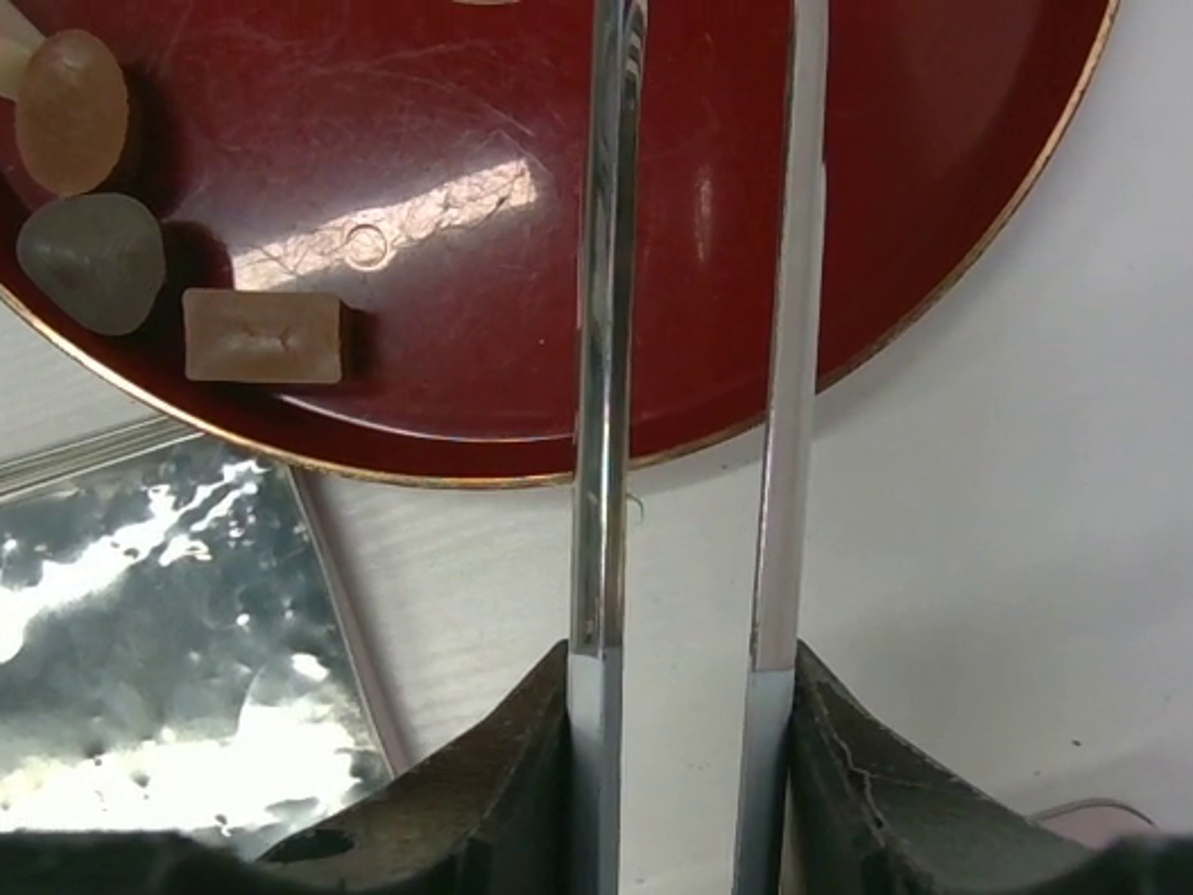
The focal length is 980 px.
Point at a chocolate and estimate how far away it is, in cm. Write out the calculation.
Pixel: (265, 334)
Edge pixels: (187, 334), (343, 340)
Size in pixels = sqrt((343 - 187)^2 + (340 - 334)^2) = 156 px
Actual size: about 3.6 cm
Depth = focal length * actual size / size in pixels = 980 * 3.6 / 156 = 22.6 cm
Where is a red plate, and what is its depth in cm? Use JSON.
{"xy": [365, 125], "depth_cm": 23.8}
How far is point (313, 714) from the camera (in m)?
0.254
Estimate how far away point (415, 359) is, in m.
0.244
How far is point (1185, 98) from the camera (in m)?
0.247
